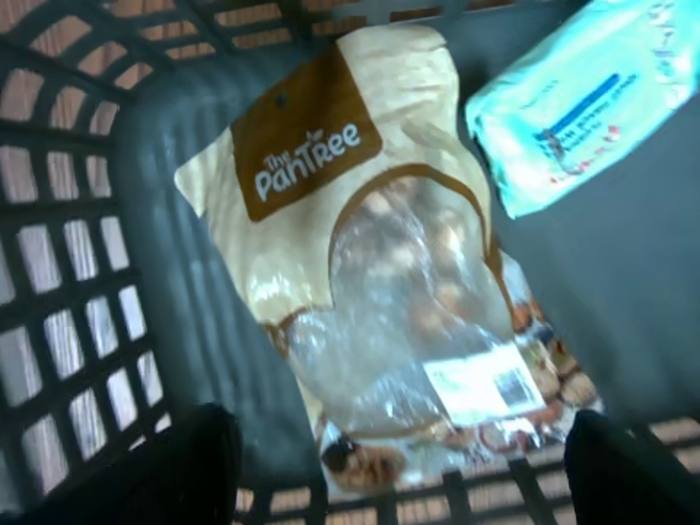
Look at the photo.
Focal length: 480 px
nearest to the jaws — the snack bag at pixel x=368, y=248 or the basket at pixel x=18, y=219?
The snack bag
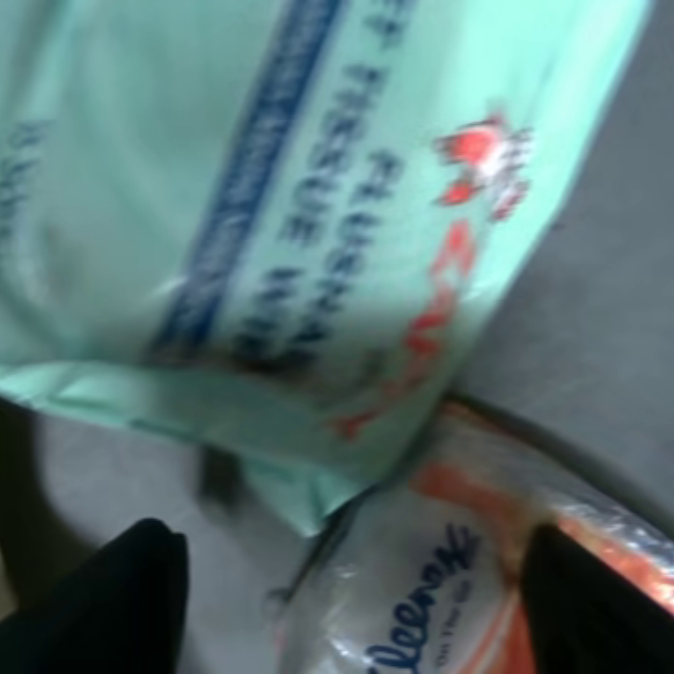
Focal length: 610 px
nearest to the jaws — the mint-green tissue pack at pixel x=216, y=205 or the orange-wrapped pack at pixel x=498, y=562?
The orange-wrapped pack
